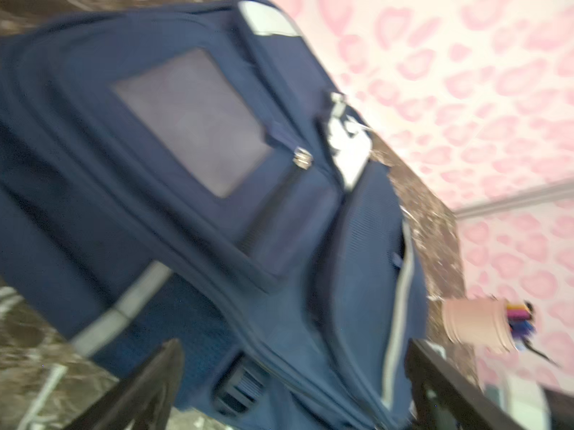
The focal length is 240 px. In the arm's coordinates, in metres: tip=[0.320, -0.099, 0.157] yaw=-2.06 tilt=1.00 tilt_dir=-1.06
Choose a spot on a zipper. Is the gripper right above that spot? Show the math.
Zipper: at (304, 158)
Where the gripper would land: (198, 332)
Offset right in the picture ≈ 0.067 m
Offset up in the picture ≈ 0.132 m
Picture right, in the arm's axes = (cos(yaw), sin(yaw)) = (cos(-2.06), sin(-2.06)) = (-0.470, -0.883)
Picture up, in the arm's axes = (-sin(yaw), cos(yaw)) = (0.883, -0.470)
Move = offset right × picture right + offset up × picture up = 0.067 × (-0.470, -0.883) + 0.132 × (0.883, -0.470) = (0.085, -0.121) m
Target = tip + move = (0.320, -0.099) + (0.085, -0.121) = (0.405, -0.220) m
Distance to move = √(0.085² + (-0.121)²) = 0.148 m
Lined up (within 0.02 m)? 0.148 ≥ 0.02, so no
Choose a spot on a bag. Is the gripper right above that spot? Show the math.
Bag: at (239, 191)
Where the gripper would land: (198, 332)
Offset right in the picture ≈ 0.008 m
Offset up in the picture ≈ 0.087 m
Picture right, in the arm's axes = (cos(yaw), sin(yaw)) = (cos(-2.06), sin(-2.06)) = (-0.470, -0.883)
Picture up, in the arm's axes = (-sin(yaw), cos(yaw)) = (0.883, -0.470)
Move = offset right × picture right + offset up × picture up = 0.008 × (-0.470, -0.883) + 0.087 × (0.883, -0.470) = (0.073, -0.048) m
Target = tip + move = (0.320, -0.099) + (0.073, -0.048) = (0.393, -0.147) m
Distance to move = √(0.073² + (-0.048)²) = 0.087 m
Lined up (within 0.02 m)? 0.087 ≥ 0.02, so no
